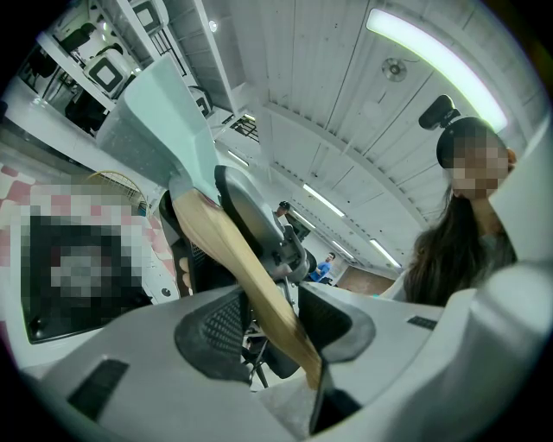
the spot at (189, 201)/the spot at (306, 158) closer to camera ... the spot at (189, 201)
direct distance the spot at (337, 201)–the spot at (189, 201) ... 3.79 m
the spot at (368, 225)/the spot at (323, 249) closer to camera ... the spot at (368, 225)
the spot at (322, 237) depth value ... 4.76 m
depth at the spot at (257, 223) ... 0.11 m
